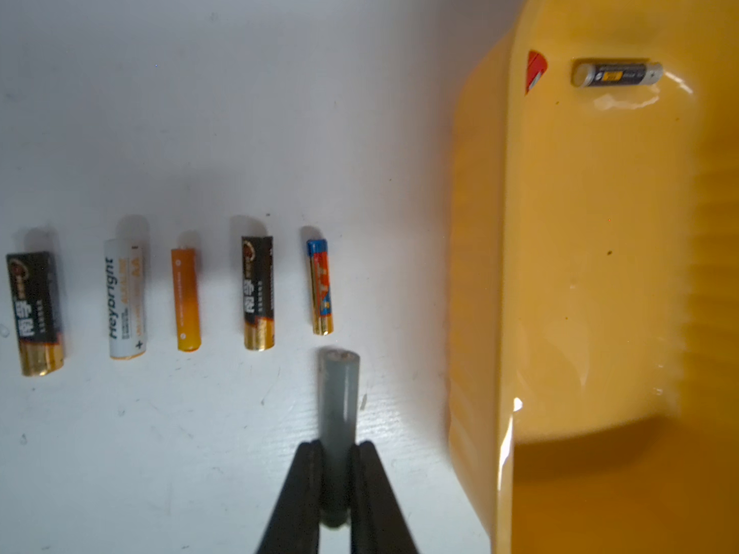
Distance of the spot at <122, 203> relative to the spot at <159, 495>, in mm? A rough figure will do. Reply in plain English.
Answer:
Straight-line distance, the spot at <159, 495> to the spot at <122, 203>: 133 mm.
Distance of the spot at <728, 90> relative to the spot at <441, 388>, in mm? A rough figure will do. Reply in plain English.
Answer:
Straight-line distance, the spot at <441, 388> to the spot at <728, 90>: 198 mm.
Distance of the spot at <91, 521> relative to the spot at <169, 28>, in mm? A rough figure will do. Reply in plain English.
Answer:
Straight-line distance, the spot at <169, 28> to the spot at <91, 521>: 218 mm.
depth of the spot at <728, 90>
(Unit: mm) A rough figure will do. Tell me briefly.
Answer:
The depth of the spot at <728, 90> is 181 mm.
